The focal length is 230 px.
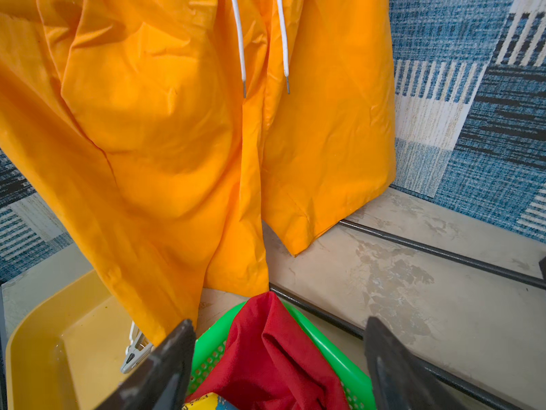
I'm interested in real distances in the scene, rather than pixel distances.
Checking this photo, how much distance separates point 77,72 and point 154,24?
8.1cm

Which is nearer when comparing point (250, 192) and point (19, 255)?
point (250, 192)

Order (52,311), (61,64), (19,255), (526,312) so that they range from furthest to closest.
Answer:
(19,255)
(52,311)
(526,312)
(61,64)

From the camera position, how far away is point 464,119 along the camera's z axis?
41.2cm

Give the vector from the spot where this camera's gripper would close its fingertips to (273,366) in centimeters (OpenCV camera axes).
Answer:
(-0.2, 11.1, 15.2)

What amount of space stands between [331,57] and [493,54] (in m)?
0.26

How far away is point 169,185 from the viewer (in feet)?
1.00

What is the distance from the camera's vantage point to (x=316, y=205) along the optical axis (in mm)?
441

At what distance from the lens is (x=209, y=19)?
0.763ft

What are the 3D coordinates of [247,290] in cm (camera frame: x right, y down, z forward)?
(-4.2, 13.0, 38.0)

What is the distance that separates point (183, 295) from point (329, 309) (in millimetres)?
224

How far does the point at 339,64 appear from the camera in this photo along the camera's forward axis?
1.091 feet

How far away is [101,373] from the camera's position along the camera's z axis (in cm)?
33.4

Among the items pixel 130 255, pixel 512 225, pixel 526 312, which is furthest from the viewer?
pixel 512 225

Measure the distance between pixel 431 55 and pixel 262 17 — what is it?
1.083 feet

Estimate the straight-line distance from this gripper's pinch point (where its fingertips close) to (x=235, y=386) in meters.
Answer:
0.19

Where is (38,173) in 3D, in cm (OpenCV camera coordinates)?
(-20.6, -2.6, 20.7)

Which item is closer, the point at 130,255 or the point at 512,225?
the point at 130,255

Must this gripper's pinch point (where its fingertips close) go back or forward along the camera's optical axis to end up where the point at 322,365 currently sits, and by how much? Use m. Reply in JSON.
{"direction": "forward", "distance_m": 0.133}

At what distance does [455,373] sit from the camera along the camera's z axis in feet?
0.93

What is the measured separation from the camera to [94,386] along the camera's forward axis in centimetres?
32.5

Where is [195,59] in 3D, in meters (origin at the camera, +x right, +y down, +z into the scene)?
(-0.079, -0.140, 0.238)

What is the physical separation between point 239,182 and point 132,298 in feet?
0.62

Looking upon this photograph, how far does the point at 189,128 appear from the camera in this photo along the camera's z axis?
0.27 metres

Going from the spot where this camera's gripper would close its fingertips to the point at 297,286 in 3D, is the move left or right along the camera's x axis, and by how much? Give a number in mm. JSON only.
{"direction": "right", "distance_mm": 40}

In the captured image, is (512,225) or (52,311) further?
(512,225)

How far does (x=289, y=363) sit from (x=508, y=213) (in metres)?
0.51
